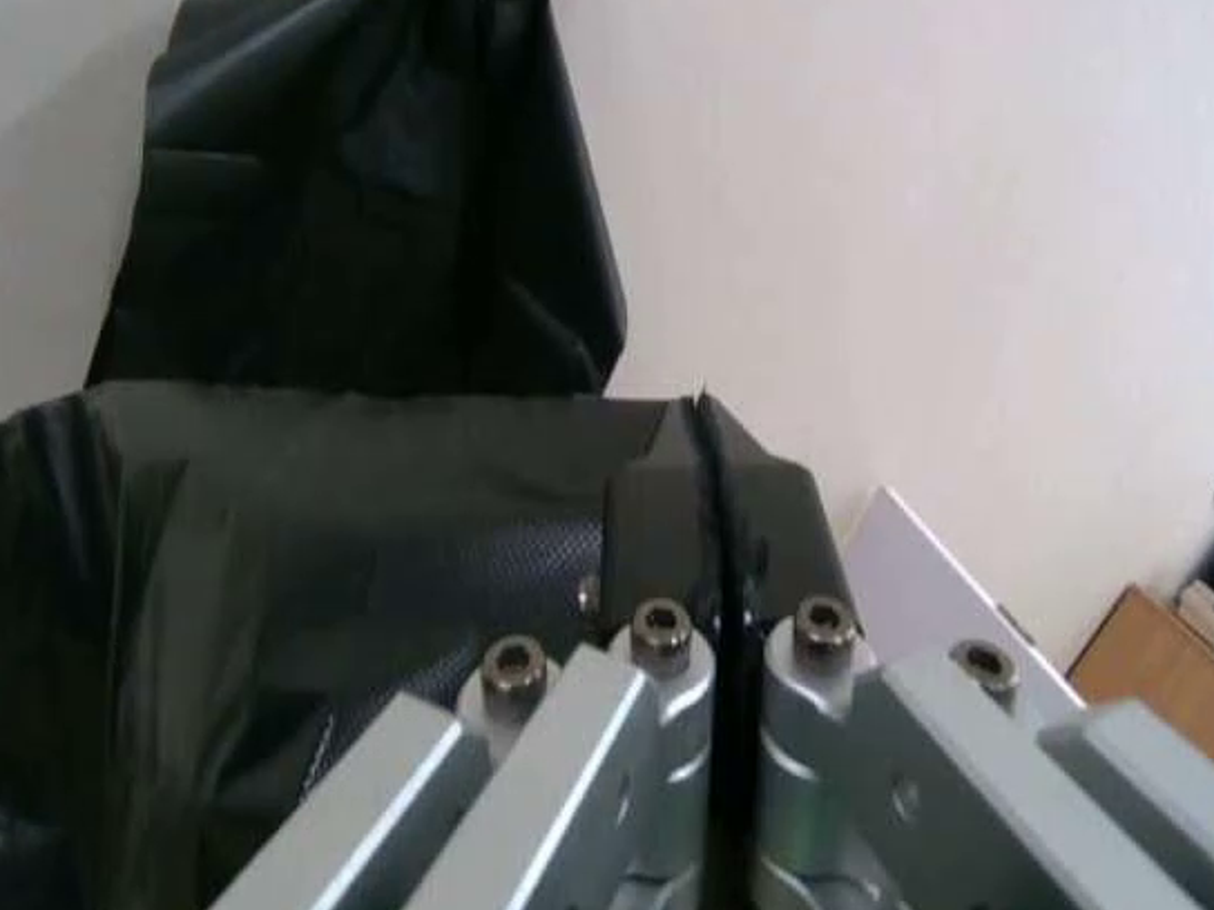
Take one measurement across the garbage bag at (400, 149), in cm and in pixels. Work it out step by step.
Physical size ≈ 21.6 cm
Edge pixels: (143, 153), (582, 147)
Apparent size = √((582 - 143)² + (153 - 147)²) = 439 px
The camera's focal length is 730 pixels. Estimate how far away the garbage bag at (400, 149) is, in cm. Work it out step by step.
Distance = focal length × physical size / apparent size = 730 × 21.6 / 439 = 35.9 cm
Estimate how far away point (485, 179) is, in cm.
41.8
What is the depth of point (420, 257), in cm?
41.6
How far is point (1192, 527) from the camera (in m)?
1.472
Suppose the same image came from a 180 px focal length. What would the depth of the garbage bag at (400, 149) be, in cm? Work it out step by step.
Distance = focal length × physical size / apparent size = 180 × 21.6 / 439 = 8.9 cm
